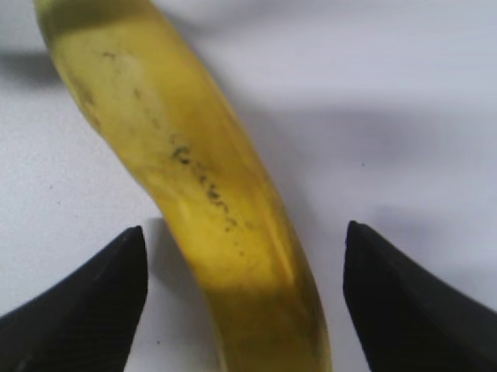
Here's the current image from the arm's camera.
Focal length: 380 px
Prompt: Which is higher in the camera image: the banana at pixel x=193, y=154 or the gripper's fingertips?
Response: The banana at pixel x=193, y=154.

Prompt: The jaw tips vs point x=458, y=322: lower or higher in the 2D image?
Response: Higher.

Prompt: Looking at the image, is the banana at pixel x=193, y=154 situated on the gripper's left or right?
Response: Left.

